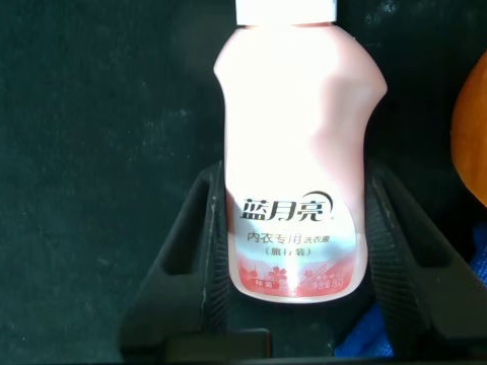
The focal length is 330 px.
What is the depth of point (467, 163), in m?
0.103
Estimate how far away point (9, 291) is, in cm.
15.3
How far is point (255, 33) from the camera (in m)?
0.089
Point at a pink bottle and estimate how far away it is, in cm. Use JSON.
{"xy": [301, 79], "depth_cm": 8.6}
